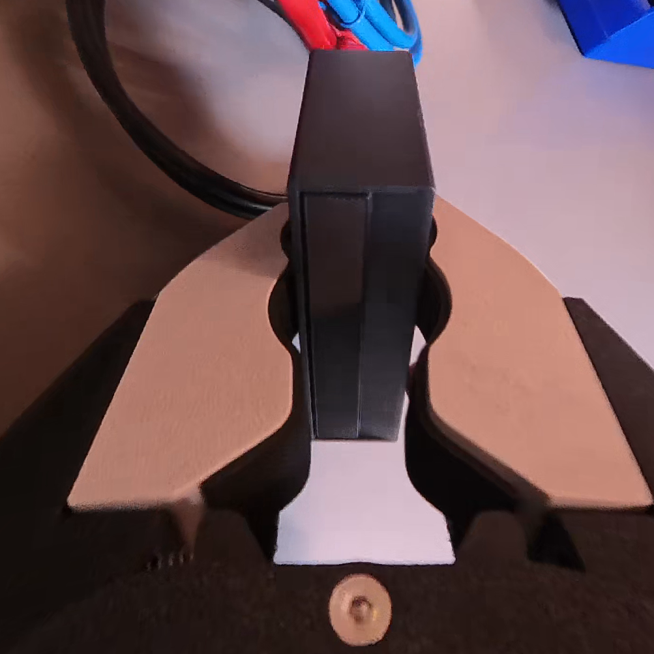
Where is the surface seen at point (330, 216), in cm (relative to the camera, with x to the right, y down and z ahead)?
(0.1, -1.9, 8.5)

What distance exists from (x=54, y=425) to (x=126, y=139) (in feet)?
0.375

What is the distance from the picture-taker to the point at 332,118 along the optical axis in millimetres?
92

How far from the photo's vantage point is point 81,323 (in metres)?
0.147

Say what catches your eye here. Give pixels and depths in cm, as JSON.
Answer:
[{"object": "table", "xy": [581, 192], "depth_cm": 28.1}, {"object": "switch", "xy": [361, 225], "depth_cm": 8.7}]

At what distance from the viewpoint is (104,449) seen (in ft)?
0.244

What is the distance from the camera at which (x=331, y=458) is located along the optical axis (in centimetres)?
17.4

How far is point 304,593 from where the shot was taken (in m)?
0.056

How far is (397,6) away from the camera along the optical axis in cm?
18.0

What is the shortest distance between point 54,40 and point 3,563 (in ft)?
0.513

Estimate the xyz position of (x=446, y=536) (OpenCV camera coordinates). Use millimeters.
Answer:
(41, 67, 188)

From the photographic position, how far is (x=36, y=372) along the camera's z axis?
0.140 metres

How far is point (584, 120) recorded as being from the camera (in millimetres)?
303
